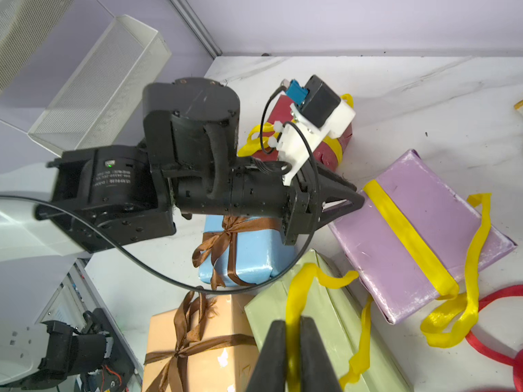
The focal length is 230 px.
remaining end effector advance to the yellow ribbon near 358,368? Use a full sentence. The yellow ribbon near 358,368 lies ahead of the gripper tips, along the gripper axis, by 70 mm.
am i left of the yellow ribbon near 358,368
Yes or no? Yes
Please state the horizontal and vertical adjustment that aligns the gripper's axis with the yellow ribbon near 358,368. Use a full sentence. Aligning the claw with the yellow ribbon near 358,368 in the gripper frame takes 66 mm right and 148 mm down.
